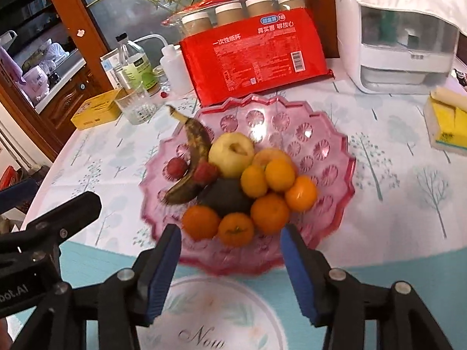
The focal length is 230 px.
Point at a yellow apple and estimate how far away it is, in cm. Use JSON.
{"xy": [231, 153], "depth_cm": 31.3}
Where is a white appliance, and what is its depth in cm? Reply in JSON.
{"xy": [398, 38], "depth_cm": 29.1}
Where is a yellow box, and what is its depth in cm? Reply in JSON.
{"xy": [95, 109], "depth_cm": 57.9}
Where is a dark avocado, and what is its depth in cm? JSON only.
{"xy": [227, 197], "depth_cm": 27.8}
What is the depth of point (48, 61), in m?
1.137
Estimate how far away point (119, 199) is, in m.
0.399
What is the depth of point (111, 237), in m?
0.350
